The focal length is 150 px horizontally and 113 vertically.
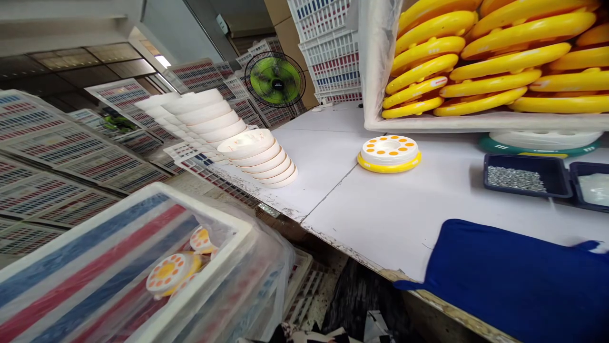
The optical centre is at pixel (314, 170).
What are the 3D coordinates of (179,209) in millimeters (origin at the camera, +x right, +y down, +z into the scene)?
(-595, 226, 659)

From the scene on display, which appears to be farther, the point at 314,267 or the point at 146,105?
the point at 314,267

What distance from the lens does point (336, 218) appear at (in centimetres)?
38.7

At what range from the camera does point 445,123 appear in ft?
1.436

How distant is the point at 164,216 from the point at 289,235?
1.928 feet

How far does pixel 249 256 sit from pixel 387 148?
1.634 ft

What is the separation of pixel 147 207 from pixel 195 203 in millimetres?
383

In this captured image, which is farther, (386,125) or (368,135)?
(368,135)

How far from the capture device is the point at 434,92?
50.3cm

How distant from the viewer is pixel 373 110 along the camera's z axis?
535 mm

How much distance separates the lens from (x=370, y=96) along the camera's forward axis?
1.639 feet

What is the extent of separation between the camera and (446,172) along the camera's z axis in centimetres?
41.2

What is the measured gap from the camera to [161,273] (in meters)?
0.603

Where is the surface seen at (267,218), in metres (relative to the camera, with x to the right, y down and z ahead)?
(-0.301, 0.412, 0.979)

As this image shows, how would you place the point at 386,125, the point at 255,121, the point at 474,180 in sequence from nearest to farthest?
1. the point at 474,180
2. the point at 386,125
3. the point at 255,121

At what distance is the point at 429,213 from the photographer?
0.339 meters

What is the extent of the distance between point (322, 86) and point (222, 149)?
1.256 m

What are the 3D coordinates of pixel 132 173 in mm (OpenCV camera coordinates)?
(-2731, 53, 2243)

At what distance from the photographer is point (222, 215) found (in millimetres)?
344

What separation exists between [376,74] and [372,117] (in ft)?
0.529

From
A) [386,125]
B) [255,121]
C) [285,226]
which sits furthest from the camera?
[255,121]

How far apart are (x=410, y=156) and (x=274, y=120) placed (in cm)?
343.0

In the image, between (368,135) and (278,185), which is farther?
(368,135)
